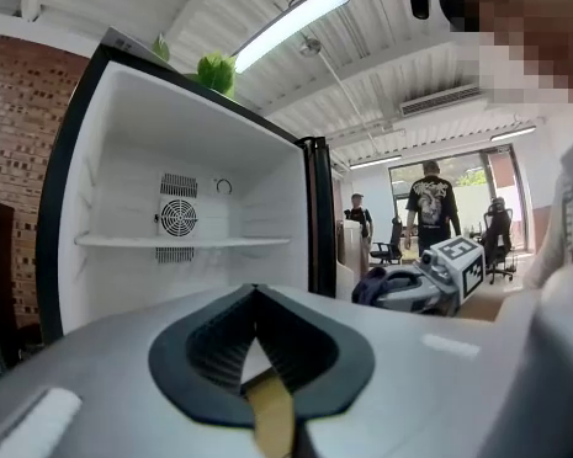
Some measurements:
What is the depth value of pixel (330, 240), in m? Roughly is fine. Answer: approximately 0.38 m
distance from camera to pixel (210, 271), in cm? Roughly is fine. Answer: approximately 42 cm
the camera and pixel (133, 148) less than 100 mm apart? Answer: no
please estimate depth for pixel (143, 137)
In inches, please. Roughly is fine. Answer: approximately 9 in
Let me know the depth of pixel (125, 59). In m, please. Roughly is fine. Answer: approximately 0.10 m
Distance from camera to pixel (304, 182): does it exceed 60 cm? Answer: no
